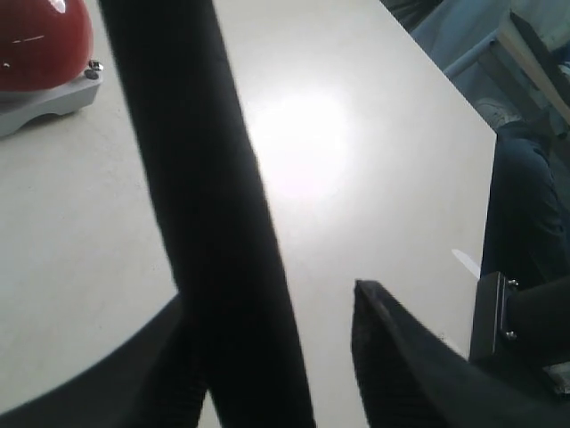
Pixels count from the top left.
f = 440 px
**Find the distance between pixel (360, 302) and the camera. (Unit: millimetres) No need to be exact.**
around 110 mm

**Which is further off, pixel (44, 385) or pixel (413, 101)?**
pixel (413, 101)

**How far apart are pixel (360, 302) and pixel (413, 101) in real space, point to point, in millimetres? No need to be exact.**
around 557 mm

